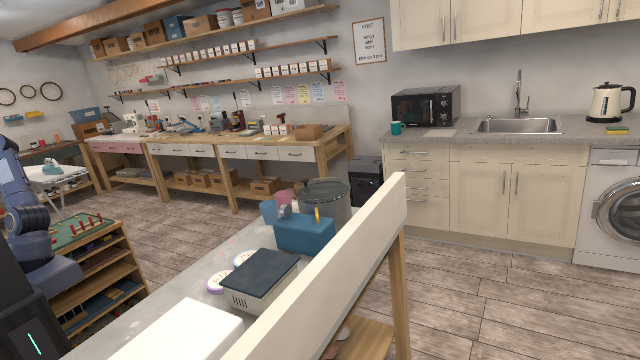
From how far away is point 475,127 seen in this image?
95.04 inches

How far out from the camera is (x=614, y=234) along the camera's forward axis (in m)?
2.018

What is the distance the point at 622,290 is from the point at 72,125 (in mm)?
6698

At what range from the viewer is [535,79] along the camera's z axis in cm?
242.0

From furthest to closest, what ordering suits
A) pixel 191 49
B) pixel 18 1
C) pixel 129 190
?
pixel 129 190
pixel 191 49
pixel 18 1

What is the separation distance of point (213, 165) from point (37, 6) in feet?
7.952

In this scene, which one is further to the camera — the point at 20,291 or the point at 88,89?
the point at 88,89

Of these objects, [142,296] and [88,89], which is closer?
[142,296]

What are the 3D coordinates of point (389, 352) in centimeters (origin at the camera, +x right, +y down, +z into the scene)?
(38.1, 94.5, 181.9)

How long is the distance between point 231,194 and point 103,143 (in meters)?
2.380

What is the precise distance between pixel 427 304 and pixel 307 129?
1.631 meters

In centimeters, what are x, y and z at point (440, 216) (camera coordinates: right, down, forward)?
(93.6, 28.4, 258.1)

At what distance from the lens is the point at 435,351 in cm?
178.5

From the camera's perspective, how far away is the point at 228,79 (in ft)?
12.304

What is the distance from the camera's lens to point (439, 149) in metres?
2.389

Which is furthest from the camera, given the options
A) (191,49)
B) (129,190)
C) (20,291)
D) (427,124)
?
(129,190)

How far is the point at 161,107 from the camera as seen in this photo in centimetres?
476.5

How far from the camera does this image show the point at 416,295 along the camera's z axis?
86.38 inches

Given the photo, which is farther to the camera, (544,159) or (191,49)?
(191,49)

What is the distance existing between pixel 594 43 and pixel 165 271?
3650 millimetres

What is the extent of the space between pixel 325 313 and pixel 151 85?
4820 millimetres

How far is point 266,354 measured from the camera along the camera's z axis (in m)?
0.665

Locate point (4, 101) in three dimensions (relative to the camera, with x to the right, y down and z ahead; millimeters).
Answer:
(-4356, -1084, 4585)
